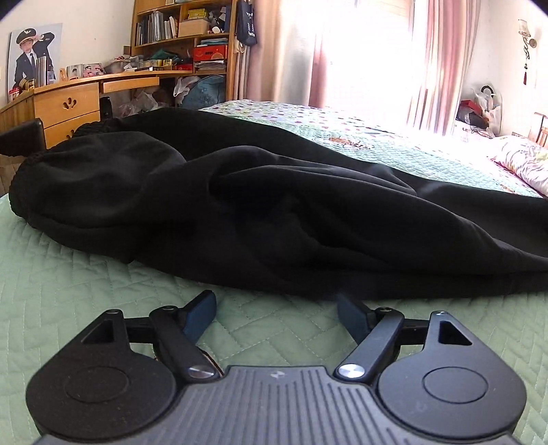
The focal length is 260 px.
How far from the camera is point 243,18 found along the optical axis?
56.92 inches

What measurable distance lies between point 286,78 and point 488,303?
7.302 feet

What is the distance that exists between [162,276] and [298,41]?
7.577 ft

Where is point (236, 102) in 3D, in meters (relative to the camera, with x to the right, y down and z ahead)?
(-0.205, -0.682, 1.168)

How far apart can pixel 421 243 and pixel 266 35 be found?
2307mm

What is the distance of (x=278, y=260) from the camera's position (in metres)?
0.142

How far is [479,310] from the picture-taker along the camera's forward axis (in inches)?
5.76

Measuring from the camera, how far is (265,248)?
14.2cm

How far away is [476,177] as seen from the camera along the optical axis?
545mm

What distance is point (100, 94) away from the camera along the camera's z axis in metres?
0.947

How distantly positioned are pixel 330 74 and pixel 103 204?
7.638 feet

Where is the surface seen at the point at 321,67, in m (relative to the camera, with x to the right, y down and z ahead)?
(0.384, -1.464, 1.841)

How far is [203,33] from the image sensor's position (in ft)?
4.949

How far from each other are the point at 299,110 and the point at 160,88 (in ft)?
4.531

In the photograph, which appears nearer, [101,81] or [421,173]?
[421,173]

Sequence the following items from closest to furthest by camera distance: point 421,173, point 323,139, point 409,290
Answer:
point 409,290 → point 421,173 → point 323,139

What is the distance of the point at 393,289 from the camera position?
0.488 feet

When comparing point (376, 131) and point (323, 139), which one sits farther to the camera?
point (376, 131)

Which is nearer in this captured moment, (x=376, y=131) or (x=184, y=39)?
(x=376, y=131)

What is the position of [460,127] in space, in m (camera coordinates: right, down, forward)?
(1.700, -1.005, 1.742)

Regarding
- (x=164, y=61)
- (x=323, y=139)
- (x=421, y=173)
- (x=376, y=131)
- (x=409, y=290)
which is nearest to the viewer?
(x=409, y=290)

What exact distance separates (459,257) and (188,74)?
221.5 cm

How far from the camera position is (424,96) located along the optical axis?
1.813 meters
